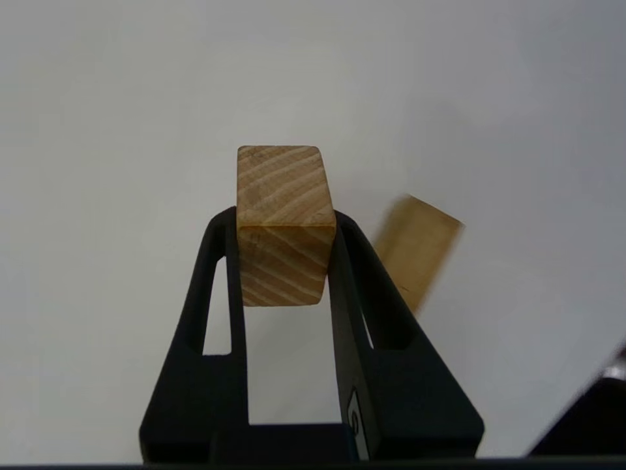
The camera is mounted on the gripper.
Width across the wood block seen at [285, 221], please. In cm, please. Around 2.4 centimeters
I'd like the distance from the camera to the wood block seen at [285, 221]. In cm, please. Around 10.5 centimeters
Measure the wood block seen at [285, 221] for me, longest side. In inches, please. Around 1.8 inches
